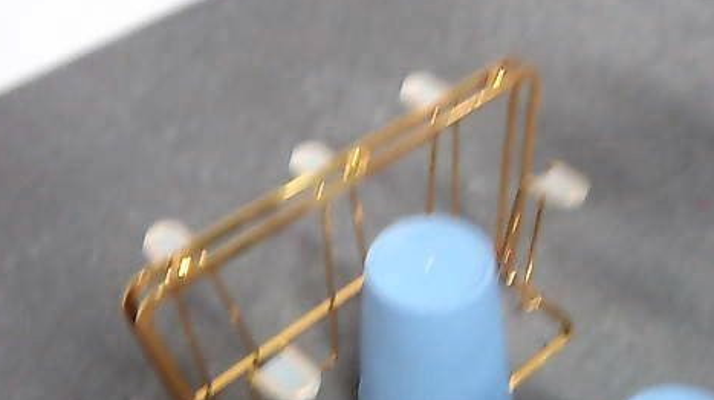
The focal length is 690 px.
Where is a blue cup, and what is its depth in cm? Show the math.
Pixel: (433, 393)
Opposite edges: (361, 337), (503, 337)
Size in the image = 503 - 361 = 142 px
True size: about 6.5 cm
Distance = focal length * true size / size in the image = 690 * 6.5 / 142 = 31.6 cm
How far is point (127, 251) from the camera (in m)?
0.507
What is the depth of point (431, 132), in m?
0.316
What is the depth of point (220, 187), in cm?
54.4
